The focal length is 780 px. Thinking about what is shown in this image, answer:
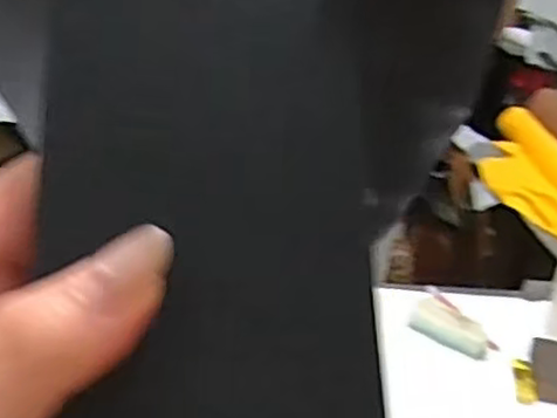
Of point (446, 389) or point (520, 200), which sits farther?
point (520, 200)

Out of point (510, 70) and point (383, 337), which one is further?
point (510, 70)

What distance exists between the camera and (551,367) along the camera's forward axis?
3.065 feet

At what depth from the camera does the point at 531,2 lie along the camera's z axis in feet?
7.783

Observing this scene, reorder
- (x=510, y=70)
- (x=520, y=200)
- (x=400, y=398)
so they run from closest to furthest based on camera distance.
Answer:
(x=400, y=398)
(x=520, y=200)
(x=510, y=70)

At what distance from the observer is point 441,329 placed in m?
0.965

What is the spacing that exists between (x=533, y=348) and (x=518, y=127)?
0.821 metres

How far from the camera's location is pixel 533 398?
89.5 cm

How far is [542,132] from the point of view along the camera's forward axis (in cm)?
162.5

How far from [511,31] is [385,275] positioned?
840 mm

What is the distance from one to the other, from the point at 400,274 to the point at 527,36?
81.9cm

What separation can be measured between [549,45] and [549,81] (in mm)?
129

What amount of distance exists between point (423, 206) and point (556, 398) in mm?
1387

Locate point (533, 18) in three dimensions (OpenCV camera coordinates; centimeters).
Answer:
(74.5, -56.0, 232.6)

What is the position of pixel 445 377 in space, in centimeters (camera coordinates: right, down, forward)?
(19.6, 19.8, 93.1)

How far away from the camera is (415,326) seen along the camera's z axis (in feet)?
3.206

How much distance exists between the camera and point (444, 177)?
2254 millimetres

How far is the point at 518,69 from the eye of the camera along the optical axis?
2483 mm

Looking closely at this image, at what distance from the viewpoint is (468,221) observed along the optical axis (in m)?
2.298

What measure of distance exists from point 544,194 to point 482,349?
56.2 cm

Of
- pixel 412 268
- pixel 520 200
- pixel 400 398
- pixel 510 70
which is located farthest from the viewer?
pixel 510 70

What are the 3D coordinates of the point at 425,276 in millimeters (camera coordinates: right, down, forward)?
(423, 196, 2277)

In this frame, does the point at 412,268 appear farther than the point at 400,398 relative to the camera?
Yes
